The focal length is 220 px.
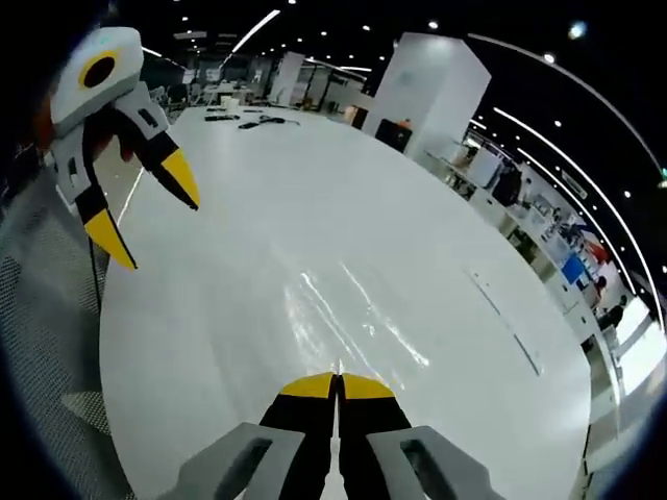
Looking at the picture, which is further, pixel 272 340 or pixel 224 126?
pixel 224 126

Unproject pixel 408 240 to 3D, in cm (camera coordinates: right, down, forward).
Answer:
(14.3, -5.6, 40.7)

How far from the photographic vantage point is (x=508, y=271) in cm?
52.8

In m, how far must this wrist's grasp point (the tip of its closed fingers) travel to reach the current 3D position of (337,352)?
0.08

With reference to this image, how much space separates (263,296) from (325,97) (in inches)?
259.70

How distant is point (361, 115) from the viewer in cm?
264.1

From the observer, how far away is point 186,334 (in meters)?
0.16

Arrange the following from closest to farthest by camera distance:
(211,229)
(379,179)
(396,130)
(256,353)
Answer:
(256,353) < (211,229) < (379,179) < (396,130)

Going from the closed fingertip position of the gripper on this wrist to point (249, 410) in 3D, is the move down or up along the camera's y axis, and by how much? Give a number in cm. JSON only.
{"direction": "down", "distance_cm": 5.8}

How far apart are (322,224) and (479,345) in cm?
31.8

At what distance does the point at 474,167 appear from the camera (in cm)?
175.2

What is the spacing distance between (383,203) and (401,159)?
72.1 cm

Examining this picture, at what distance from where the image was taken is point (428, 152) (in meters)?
2.20

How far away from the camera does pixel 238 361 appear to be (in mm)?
166

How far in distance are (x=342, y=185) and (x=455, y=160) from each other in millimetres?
2215

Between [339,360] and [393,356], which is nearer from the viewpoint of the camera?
[339,360]

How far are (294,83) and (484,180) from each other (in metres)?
5.41

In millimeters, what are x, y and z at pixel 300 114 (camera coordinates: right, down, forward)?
(-232, -1093, 1264)

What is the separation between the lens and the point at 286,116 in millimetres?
1051

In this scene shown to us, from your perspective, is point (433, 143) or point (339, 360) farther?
point (433, 143)

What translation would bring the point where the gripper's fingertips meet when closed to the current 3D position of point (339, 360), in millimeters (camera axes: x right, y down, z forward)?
(-6, 32, 70)

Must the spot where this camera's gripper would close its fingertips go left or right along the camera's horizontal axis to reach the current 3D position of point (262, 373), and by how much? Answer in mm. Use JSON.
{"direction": "left", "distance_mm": 72}

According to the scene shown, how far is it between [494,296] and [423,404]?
0.34 m

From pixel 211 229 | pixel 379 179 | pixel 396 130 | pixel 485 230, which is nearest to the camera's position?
pixel 211 229

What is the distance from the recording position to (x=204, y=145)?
0.46 m

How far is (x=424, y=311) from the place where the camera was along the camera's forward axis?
28.4cm

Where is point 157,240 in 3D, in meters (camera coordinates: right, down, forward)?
(-0.226, -0.037, 0.216)
